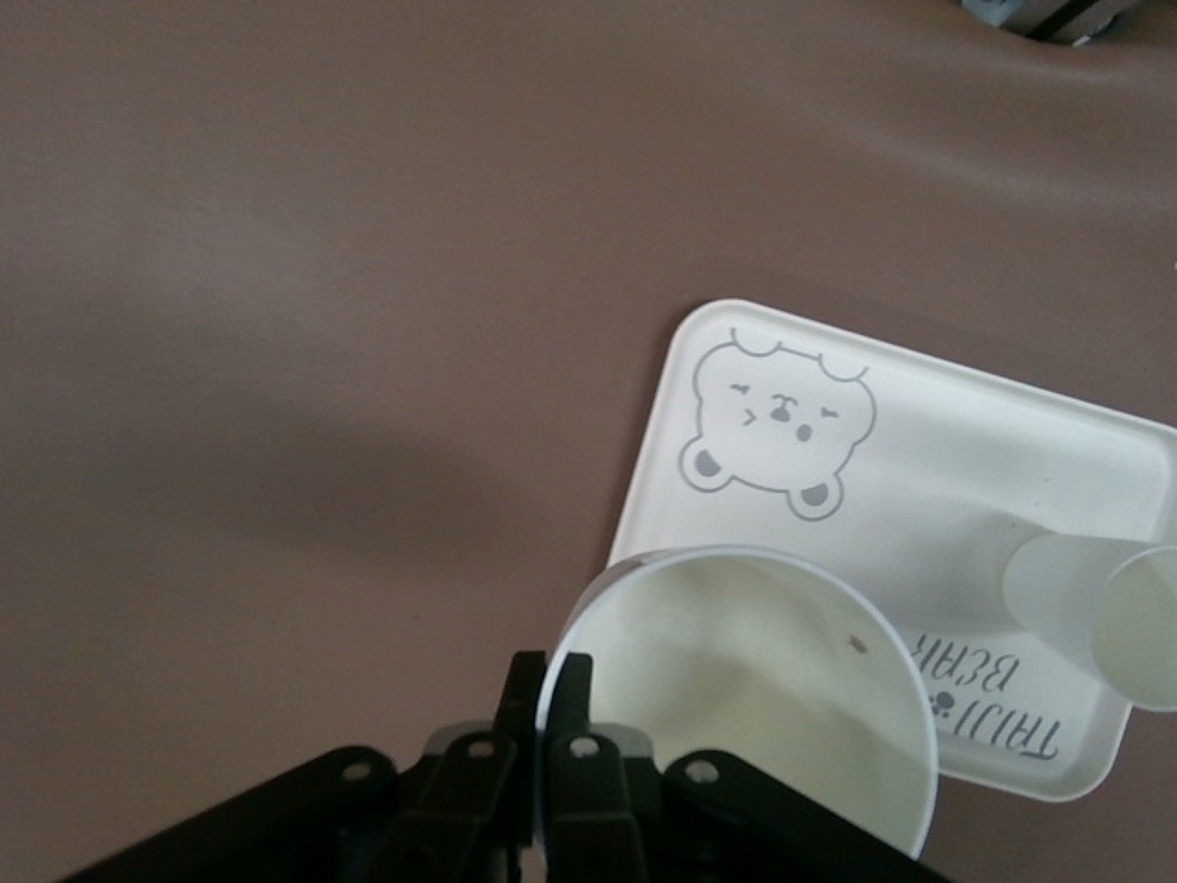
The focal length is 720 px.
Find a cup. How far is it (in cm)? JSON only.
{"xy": [742, 652], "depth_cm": 19.8}
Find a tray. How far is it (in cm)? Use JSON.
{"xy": [902, 468], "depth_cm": 39.2}
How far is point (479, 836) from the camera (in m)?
0.093
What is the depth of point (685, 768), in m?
0.113
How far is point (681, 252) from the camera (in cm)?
38.4
